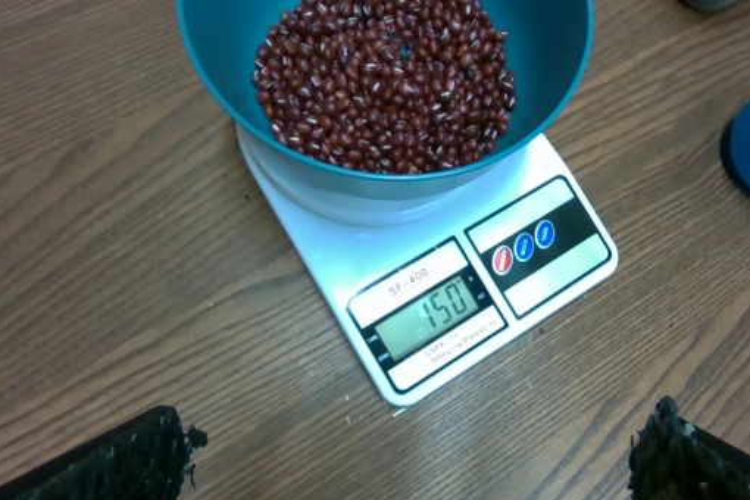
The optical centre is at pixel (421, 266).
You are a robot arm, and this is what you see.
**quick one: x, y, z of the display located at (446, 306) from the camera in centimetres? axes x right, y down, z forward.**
[1.3, 2.1, 24.8]

